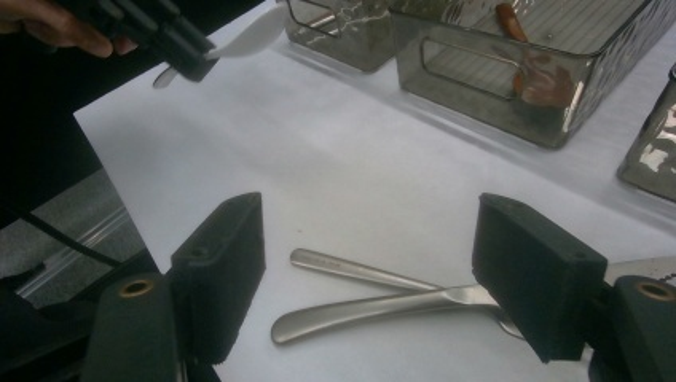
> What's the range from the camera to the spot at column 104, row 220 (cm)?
121.9 cm from the camera.
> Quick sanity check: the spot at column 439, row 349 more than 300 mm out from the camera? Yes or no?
No.
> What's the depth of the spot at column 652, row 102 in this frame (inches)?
I'd say 10.0 in.
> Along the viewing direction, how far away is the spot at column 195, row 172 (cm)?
About 32.3 cm from the camera.
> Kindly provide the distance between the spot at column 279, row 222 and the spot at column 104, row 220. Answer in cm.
I'd say 123.6 cm.
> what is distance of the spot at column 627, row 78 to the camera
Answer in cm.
27.3 cm or so.
